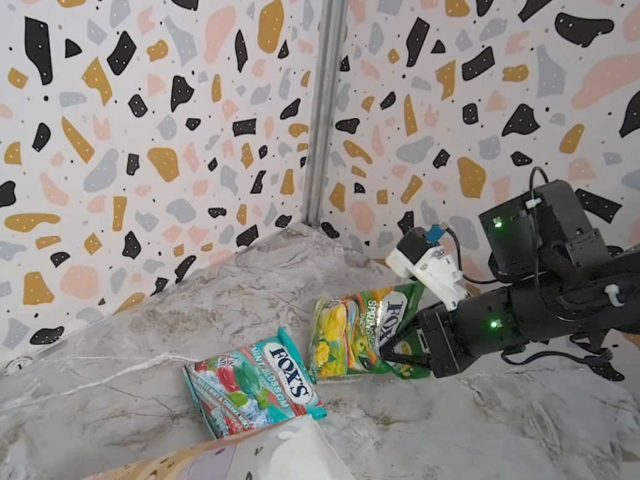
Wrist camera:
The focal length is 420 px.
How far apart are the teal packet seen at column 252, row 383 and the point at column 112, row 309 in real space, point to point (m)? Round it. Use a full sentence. The point at column 112, row 309 lies at a distance from the teal packet seen at column 252, row 383 of about 0.30 metres.
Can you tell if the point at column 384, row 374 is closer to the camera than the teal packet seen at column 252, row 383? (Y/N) N
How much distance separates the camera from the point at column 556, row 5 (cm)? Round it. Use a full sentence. The range from the camera to the point at column 556, row 5 is 63 centimetres.
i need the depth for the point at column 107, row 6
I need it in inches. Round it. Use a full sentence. The distance between the lens and the point at column 107, row 6 is 19 inches.
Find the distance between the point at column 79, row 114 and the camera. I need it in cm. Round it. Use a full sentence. The depth of the point at column 79, row 114 is 49 centimetres.
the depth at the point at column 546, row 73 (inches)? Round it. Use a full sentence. In this image, the depth of the point at column 546, row 73 is roughly 26 inches.
